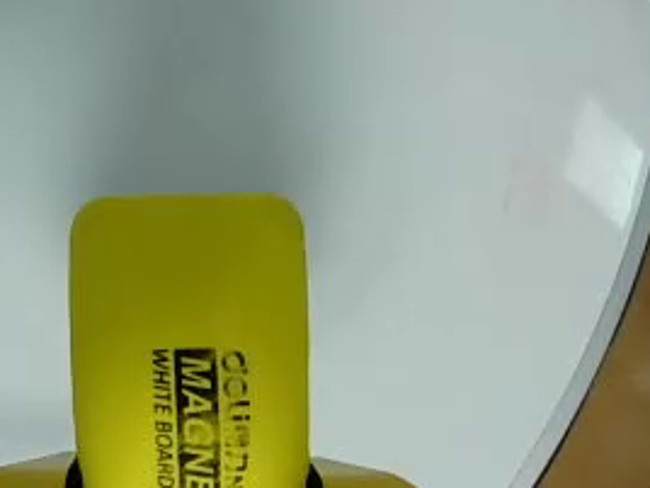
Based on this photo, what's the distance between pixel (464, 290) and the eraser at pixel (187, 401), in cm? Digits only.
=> 18.5
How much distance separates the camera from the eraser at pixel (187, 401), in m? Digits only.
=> 0.086
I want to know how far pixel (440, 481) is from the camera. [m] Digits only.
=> 0.242
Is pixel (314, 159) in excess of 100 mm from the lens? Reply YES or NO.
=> YES
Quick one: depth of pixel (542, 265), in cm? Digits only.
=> 26.0
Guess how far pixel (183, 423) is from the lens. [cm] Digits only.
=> 8.5
